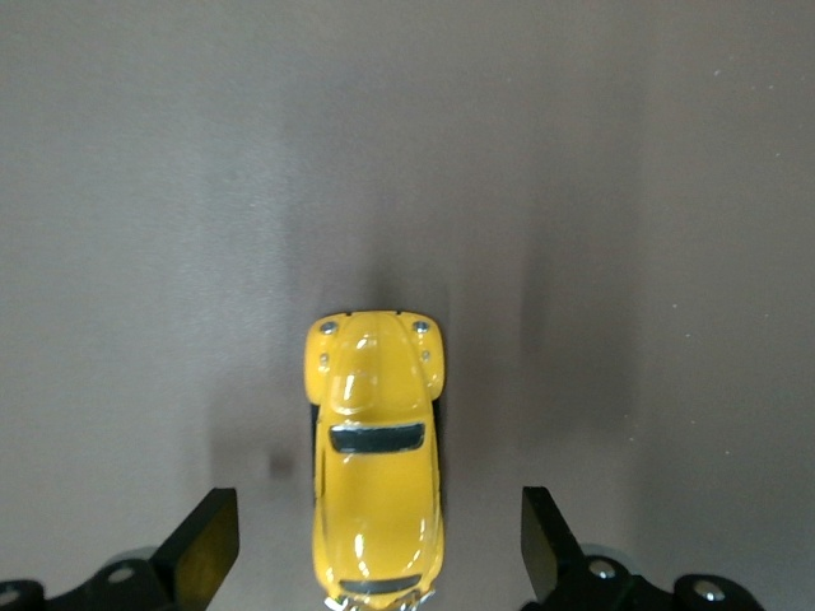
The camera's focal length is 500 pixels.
The alignment correction needed for the car at pixel (377, 458) in the gripper frame is 0.0 centimetres to the left and 1.8 centimetres up.
The photo places the car at pixel (377, 458) at a depth of 15.2 centimetres.
